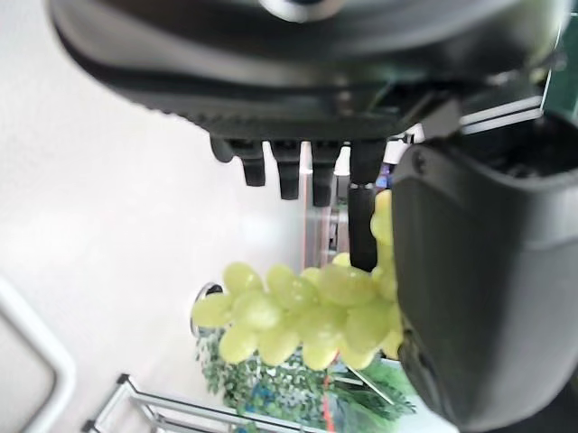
The distance of the surface at (298, 152) from the surface at (350, 322) is about 3 in.
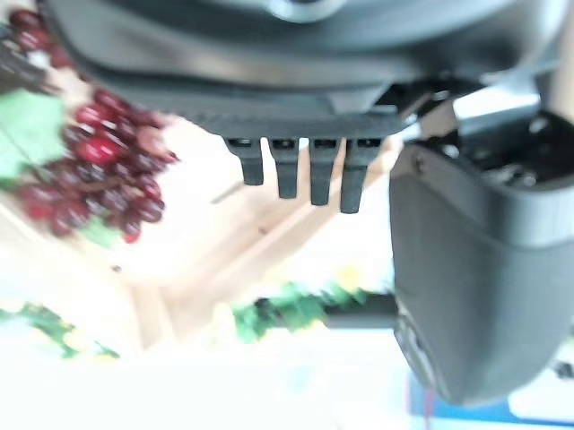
The distance of the surface at (222, 125) from the surface at (388, 228) is about 2 in.
